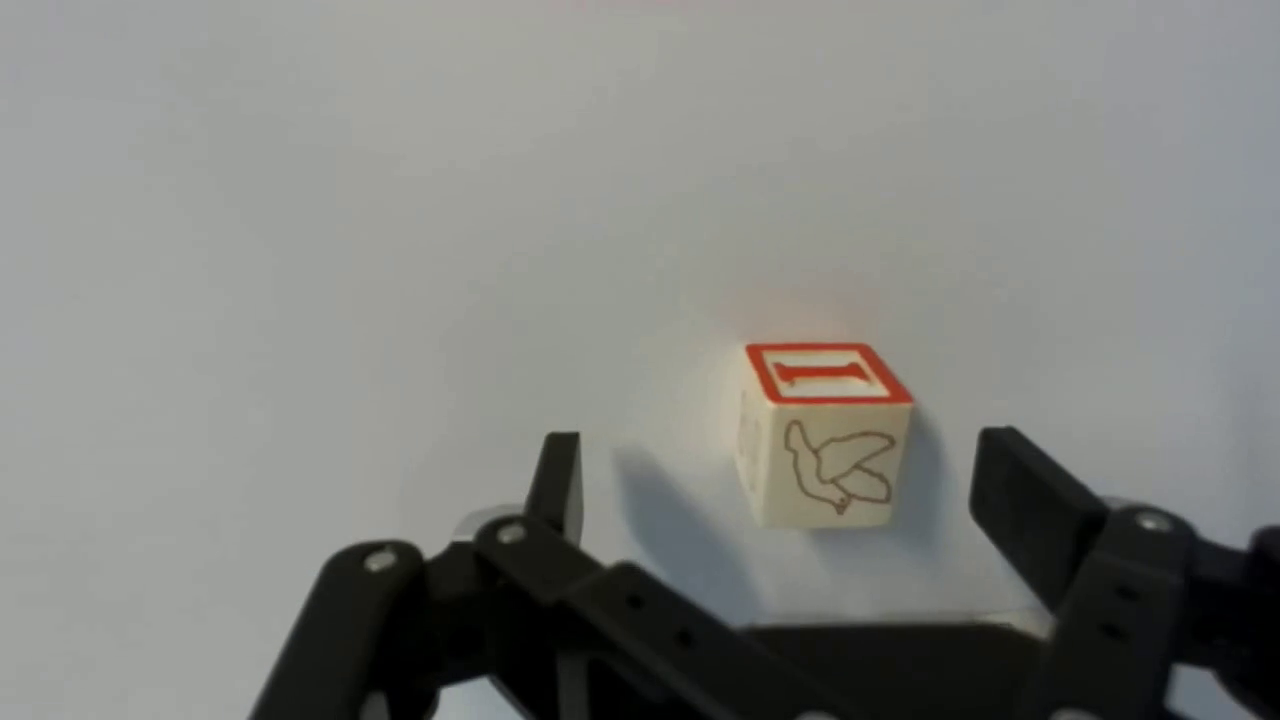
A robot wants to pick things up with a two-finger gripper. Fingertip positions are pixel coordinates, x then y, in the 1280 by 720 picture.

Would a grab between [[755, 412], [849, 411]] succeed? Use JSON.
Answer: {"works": false, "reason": "too_narrow"}

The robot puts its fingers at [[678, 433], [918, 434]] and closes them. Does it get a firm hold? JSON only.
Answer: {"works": true}

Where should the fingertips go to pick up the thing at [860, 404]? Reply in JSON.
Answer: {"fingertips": [[644, 329], [935, 489]]}

